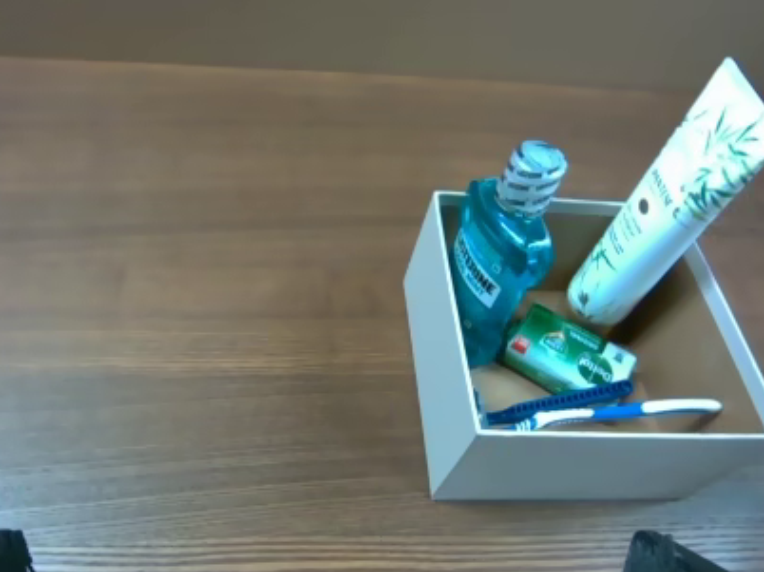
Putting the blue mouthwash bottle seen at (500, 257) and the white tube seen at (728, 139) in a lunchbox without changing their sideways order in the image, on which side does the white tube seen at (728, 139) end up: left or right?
right
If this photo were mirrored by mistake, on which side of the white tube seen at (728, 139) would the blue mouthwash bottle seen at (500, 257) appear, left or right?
right
